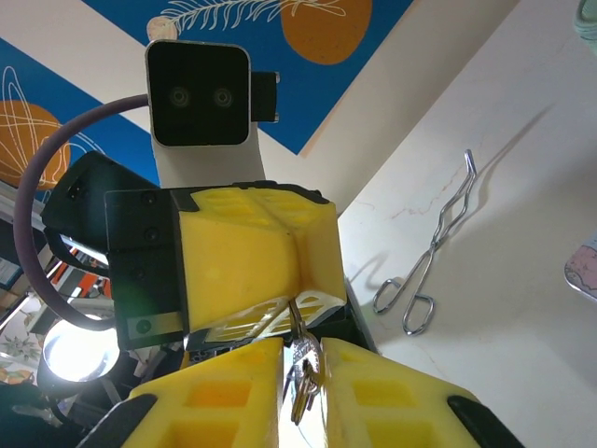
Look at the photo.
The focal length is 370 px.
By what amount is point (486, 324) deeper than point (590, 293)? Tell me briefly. It's 5.0 inches deeper.
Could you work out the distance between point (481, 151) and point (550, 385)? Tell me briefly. 11.7 inches
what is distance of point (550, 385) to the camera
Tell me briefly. That's 10.4 inches.
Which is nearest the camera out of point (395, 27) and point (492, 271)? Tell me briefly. Point (492, 271) sits closer.
